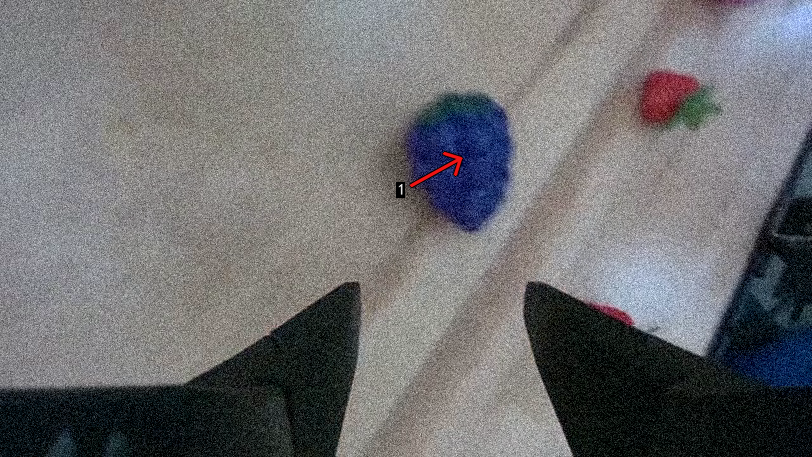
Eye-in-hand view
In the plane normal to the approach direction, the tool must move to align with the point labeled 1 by 1.0 cm right and 2.7 cm up.
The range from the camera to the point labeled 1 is 16.7 cm.
